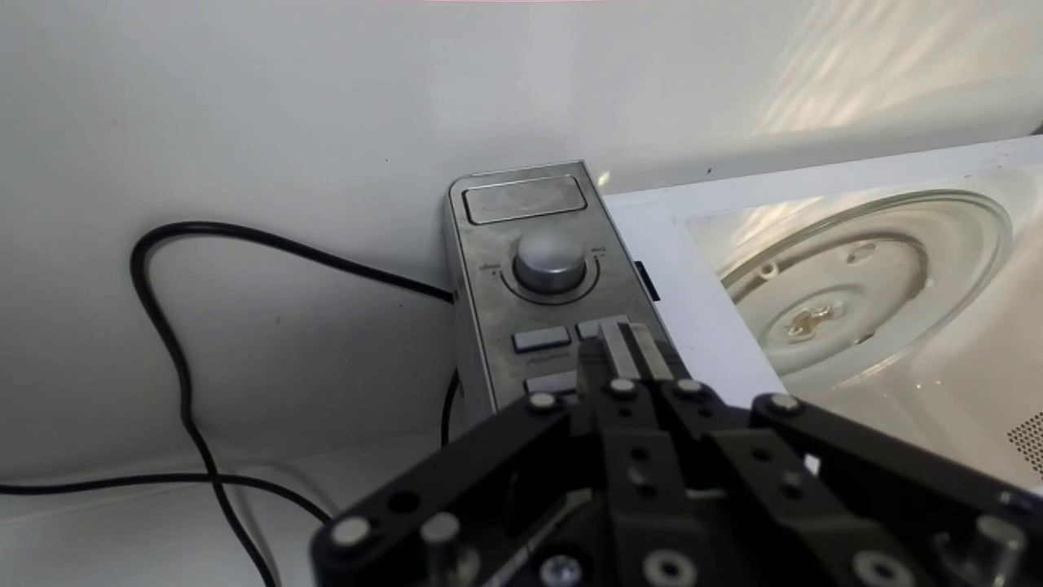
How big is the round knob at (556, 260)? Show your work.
Real size ≈ 3.1 cm
Endpoints: (513, 260), (585, 260)
Apparent size = 585 - 513 = 72 px
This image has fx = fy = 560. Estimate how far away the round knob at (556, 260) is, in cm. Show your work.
Distance from the camera = focal length · real size / apparent size = 560 · 3.1 / 72 = 24.1 cm
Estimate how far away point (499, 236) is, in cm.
26.8
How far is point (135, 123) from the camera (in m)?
0.251
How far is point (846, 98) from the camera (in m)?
0.334
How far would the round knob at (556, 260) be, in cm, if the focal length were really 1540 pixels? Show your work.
Distance from the camera = focal length · real size / apparent size = 1540 · 3.1 / 72 = 66.3 cm
